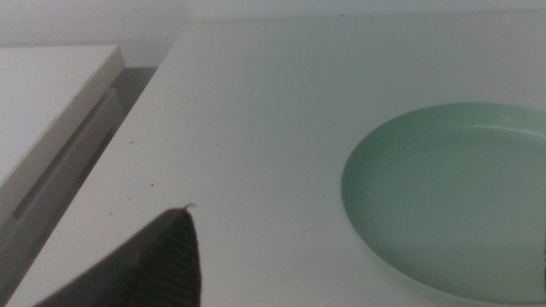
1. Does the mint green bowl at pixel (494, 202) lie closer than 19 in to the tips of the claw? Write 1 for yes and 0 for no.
1
